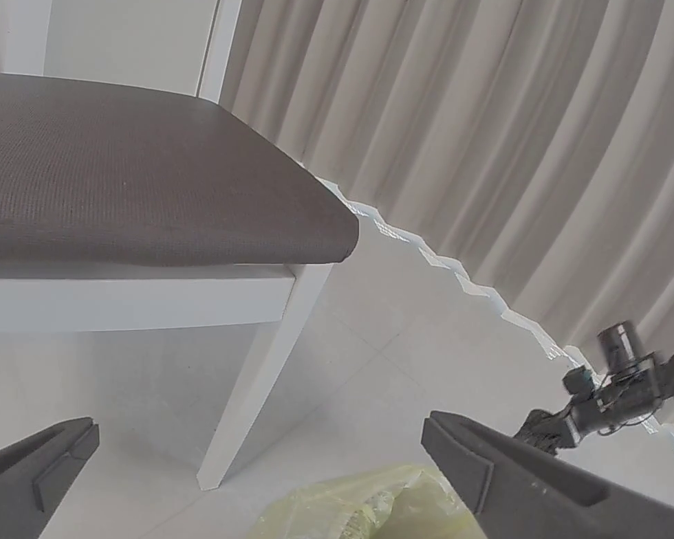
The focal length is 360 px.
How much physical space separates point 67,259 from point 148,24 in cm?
195.2

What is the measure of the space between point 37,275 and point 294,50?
1772 mm

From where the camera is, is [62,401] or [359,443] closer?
[62,401]

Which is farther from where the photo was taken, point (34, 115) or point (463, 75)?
point (463, 75)

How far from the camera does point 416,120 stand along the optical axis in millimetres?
1406

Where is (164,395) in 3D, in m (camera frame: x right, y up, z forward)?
(-0.277, -0.216, 0.527)

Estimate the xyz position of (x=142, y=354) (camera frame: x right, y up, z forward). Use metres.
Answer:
(-0.341, -0.159, 0.566)

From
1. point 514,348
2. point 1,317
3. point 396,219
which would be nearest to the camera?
point 1,317

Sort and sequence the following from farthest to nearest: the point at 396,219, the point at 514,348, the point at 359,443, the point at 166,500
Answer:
the point at 396,219
the point at 514,348
the point at 359,443
the point at 166,500

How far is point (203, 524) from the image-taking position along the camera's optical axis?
1.309 feet

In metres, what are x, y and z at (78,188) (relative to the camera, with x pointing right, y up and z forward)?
(-0.127, 0.040, 0.144)

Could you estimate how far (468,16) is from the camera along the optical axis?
114.6 cm

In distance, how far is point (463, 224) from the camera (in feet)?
4.552

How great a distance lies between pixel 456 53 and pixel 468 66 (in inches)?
2.72

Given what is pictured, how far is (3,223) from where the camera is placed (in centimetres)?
10.9

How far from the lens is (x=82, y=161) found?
6.62 inches

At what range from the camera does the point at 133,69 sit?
4.871 feet

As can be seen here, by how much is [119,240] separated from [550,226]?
1.395 m

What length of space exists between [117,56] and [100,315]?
1.867 meters

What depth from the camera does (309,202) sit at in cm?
23.7

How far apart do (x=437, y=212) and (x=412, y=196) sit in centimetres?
11.9

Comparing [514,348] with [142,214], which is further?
[514,348]

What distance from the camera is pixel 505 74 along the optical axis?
3.890ft
